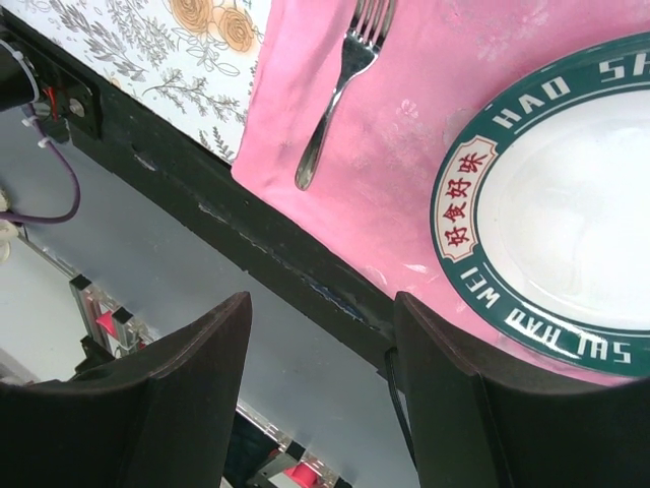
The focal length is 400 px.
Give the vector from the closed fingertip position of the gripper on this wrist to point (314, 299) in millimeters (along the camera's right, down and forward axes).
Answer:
(-10, 33, 265)

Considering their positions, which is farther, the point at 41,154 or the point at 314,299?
the point at 41,154

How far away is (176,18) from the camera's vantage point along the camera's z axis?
0.289m

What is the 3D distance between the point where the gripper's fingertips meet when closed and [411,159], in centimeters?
14.2

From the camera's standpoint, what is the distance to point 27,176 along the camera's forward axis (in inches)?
24.29

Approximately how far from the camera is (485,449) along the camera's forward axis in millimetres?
64

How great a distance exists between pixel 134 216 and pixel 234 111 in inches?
10.66

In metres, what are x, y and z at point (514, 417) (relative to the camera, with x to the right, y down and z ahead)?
(0.026, 0.023, 0.054)

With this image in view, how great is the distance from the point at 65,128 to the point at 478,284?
484 millimetres

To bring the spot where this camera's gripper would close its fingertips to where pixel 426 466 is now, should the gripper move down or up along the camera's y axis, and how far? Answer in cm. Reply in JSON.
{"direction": "down", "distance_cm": 3.7}

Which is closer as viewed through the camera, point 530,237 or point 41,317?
point 530,237

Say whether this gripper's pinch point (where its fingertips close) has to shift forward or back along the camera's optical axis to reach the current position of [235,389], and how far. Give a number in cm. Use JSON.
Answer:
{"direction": "back", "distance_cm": 2.7}

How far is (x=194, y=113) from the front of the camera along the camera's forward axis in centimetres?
33.9

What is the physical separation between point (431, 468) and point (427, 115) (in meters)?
0.191

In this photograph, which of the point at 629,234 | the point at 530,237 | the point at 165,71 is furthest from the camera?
the point at 165,71

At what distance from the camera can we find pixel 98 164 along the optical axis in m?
0.479

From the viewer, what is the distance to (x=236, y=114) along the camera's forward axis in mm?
315

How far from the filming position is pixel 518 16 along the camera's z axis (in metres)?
0.180

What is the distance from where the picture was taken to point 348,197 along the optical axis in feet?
0.989

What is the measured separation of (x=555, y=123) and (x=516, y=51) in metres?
0.040

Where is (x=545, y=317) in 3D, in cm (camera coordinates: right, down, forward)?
(14.7, 4.6, 26.4)

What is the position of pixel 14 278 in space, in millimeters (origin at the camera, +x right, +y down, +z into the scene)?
(-1500, 142, 1904)

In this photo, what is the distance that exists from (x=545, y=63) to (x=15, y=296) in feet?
7.735

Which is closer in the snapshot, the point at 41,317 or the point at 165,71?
the point at 165,71

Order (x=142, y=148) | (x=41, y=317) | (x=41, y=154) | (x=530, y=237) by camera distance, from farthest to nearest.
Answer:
(x=41, y=317), (x=41, y=154), (x=142, y=148), (x=530, y=237)

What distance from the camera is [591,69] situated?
0.554 ft

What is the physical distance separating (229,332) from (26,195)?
2.446 feet
